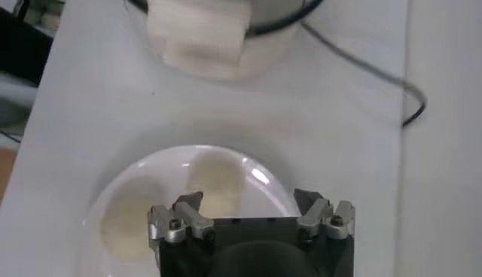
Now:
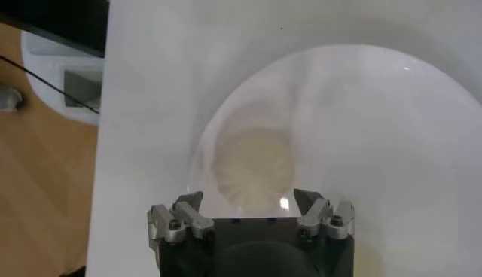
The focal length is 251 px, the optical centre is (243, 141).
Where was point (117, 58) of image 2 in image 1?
[39, 126]
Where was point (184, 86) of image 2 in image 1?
[92, 155]
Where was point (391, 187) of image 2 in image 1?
hidden
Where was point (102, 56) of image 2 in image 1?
[37, 87]
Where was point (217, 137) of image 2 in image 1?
[109, 199]
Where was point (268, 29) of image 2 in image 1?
[164, 121]
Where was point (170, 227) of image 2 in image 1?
on the gripper
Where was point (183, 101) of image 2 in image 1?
[89, 166]
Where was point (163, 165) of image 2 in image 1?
[63, 217]
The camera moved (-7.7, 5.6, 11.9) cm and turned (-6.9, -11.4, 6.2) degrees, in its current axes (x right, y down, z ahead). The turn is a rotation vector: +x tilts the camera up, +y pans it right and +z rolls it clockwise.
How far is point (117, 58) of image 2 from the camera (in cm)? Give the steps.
Match in image 1: (39, 126)
Lens distortion: small
Without the rotation = (39, 126) rotated by (6.9, 11.4, -6.2) degrees = (108, 116)
Shift in y = 116 − 58 = 58 px
Pixels from centre = 116 − 141 = -25 px
Depth = (focal length × move down − pixels from centre × move ahead) / shift = (251 × 5.6 − (-25) × 11.9) / 58 = (1405.6 − (-297.5)) / 58 = 1703.1 / 58 = 29.4 cm
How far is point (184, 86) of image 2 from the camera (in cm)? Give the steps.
Match in image 1: (92, 155)
Lens distortion: small
Without the rotation = (92, 155) rotated by (6.9, 11.4, -6.2) degrees = (154, 137)
Shift in y = 137 − 86 = 51 px
Pixels from centre = 137 − 141 = -4 px
Depth = (focal length × move down − pixels from centre × move ahead) / shift = (251 × 5.6 − (-4) × 11.9) / 51 = (1405.6 − (-47.6)) / 51 = 1453.2 / 51 = 28.5 cm
